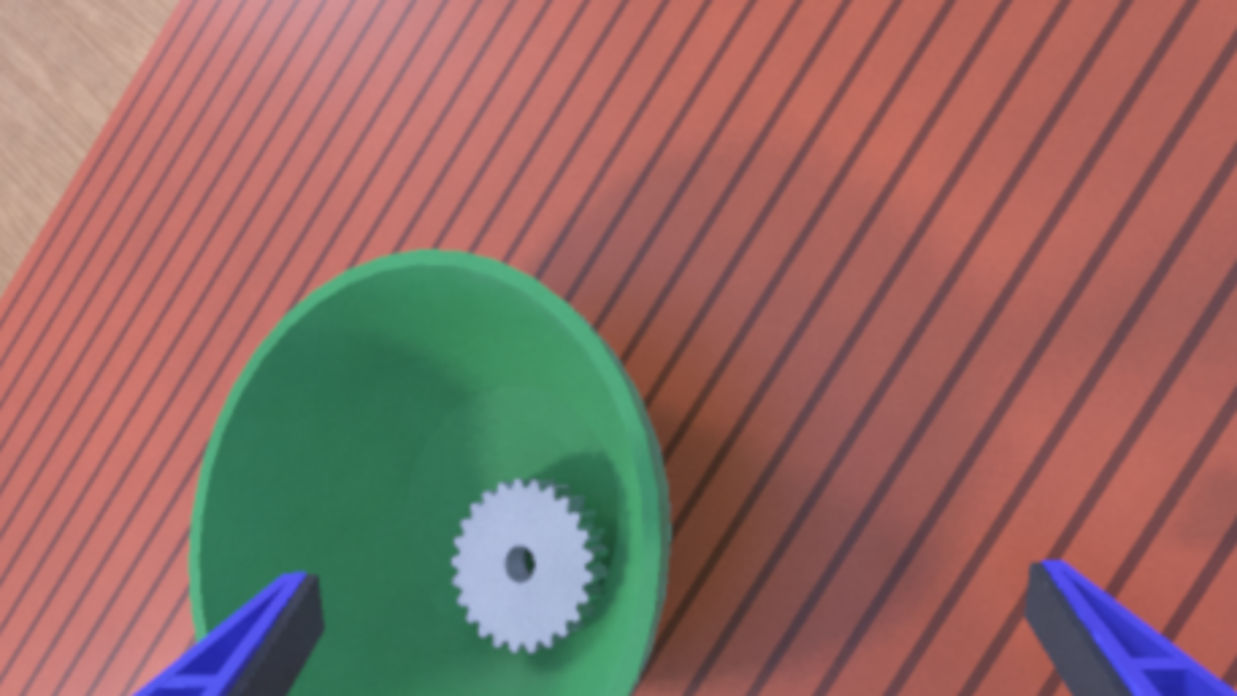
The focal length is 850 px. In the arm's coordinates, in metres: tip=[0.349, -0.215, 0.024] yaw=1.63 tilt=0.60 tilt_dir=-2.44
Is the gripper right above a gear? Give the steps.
Gear: pixel (507, 575)
Going straight down, the gripper lands at: (752, 558)
Error right in the picture ≈ -0.048 m
Error up in the picture ≈ -0.003 m
Picture right, in the arm's axes = (cos(yaw), sin(yaw)) = (cos(1.63), sin(1.63)) = (-0.059, 0.998)
Picture up, in the arm's axes = (-sin(yaw), cos(yaw)) = (-0.998, -0.059)
Move = error right × picture right + error up × picture up = -0.048 × (-0.059, 0.998) + (-0.003) × (-0.998, -0.059) = (0.006, -0.048) m
Target = tip + move = (0.349, -0.215) + (0.006, -0.048) = (0.355, -0.263) m
Distance to move = √(0.006² + (-0.048)²) = 0.048 m
Lined up (within 0.02 m)? 0.048 ≥ 0.02, so no
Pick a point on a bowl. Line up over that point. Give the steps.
Bowl: pixel (393, 480)
Going straight down, the gripper lands at: (752, 558)
Error right in the picture ≈ -0.084 m
Error up in the picture ≈ 0.015 m
Picture right, in the arm's axes = (cos(yaw), sin(yaw)) = (cos(1.63), sin(1.63)) = (-0.059, 0.998)
Picture up, in the arm's axes = (-sin(yaw), cos(yaw)) = (-0.998, -0.059)
Move = error right × picture right + error up × picture up = -0.084 × (-0.059, 0.998) + 0.015 × (-0.998, -0.059) = (-0.010, -0.085) m
Target = tip + move = (0.349, -0.215) + (-0.010, -0.085) = (0.339, -0.300) m
Distance to move = √((-0.010)² + (-0.085)²) = 0.086 m
Lined up before the move (within 0.02 m)? 0.086 ≥ 0.02, so no
